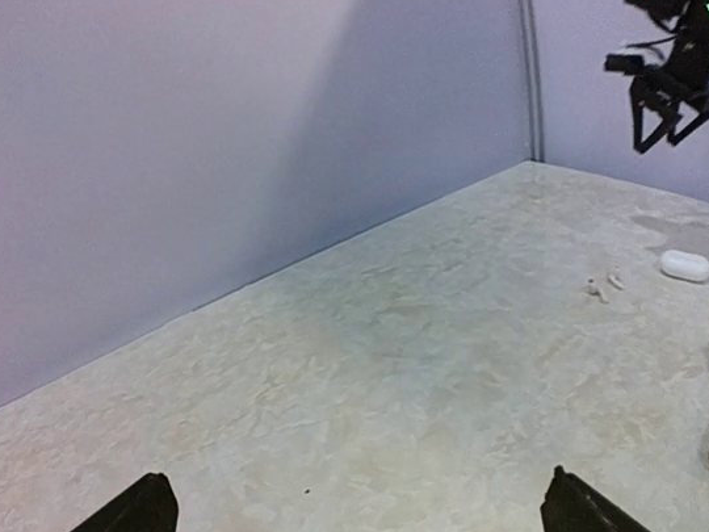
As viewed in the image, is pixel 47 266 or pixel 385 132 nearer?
pixel 47 266

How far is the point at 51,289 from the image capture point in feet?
1.547

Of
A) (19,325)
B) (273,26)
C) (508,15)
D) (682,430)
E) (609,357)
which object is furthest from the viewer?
(508,15)

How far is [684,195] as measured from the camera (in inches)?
26.43

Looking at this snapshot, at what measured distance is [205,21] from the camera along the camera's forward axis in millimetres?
488

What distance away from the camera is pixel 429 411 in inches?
13.84

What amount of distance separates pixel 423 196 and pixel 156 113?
465mm

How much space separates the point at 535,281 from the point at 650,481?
28.2 cm

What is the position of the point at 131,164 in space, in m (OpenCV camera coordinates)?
(-0.273, -0.125, 0.494)

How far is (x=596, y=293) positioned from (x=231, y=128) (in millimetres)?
489

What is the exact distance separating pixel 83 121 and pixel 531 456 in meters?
0.568

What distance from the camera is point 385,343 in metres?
0.444

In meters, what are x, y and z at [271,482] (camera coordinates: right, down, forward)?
(-0.064, 0.166, 0.312)

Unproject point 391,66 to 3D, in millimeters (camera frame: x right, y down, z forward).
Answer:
(59, -317, 661)

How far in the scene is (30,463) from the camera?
1.138 feet

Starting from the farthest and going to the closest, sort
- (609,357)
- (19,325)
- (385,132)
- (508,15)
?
(508,15) > (385,132) > (19,325) > (609,357)

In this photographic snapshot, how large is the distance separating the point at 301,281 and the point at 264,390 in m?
0.206

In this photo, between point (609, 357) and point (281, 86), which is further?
point (281, 86)

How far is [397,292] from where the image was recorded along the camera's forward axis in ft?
1.722

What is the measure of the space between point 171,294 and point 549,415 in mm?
479

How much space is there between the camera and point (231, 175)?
571mm

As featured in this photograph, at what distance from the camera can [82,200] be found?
0.468m
